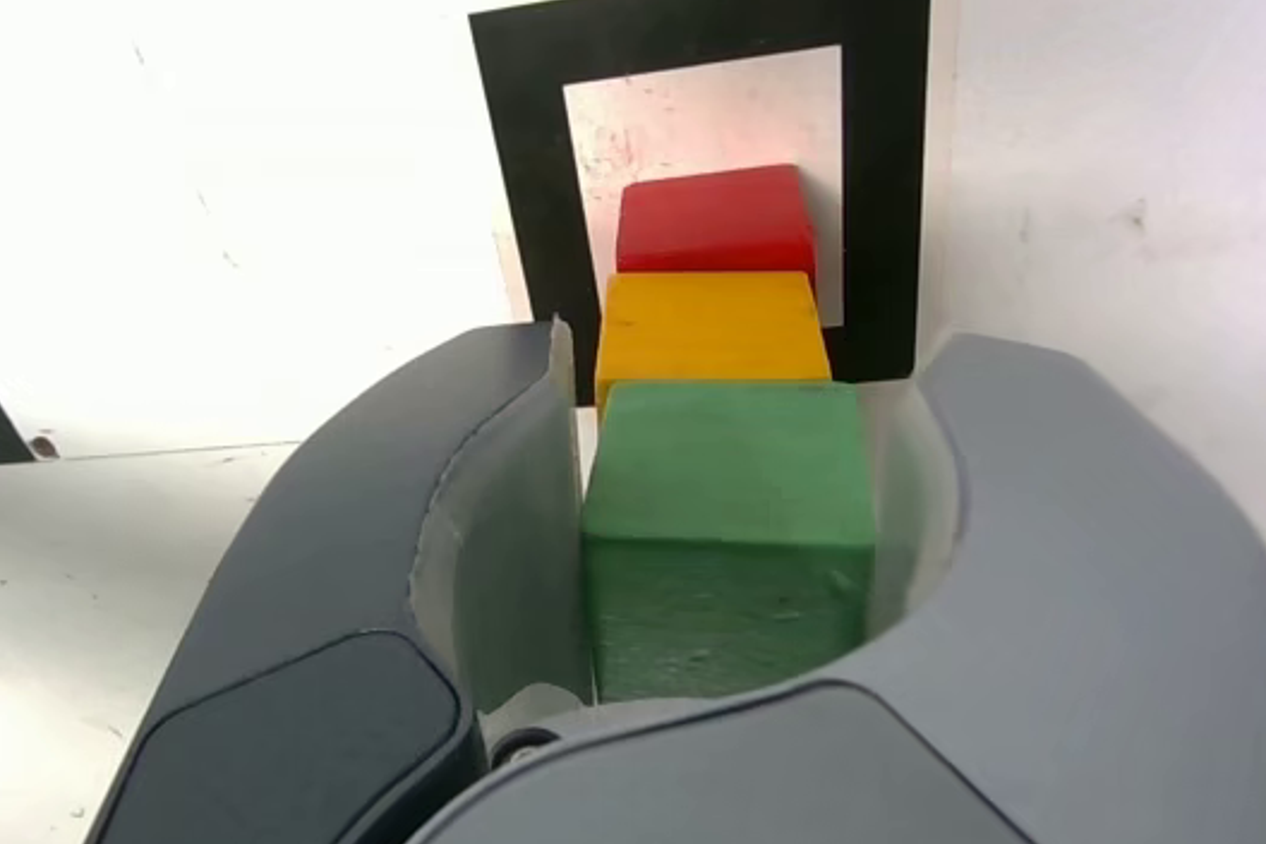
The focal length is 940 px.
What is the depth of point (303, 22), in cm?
20.9
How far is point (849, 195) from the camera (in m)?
0.22
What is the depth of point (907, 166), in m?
0.21
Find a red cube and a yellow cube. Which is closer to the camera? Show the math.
Red cube: at (742, 219), depth ≈ 19.8 cm
Yellow cube: at (677, 327), depth ≈ 17.4 cm
Compare the depths: 17.4 < 19.8
Closer to the camera: yellow cube
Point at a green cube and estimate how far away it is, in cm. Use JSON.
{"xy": [730, 535], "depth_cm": 11.8}
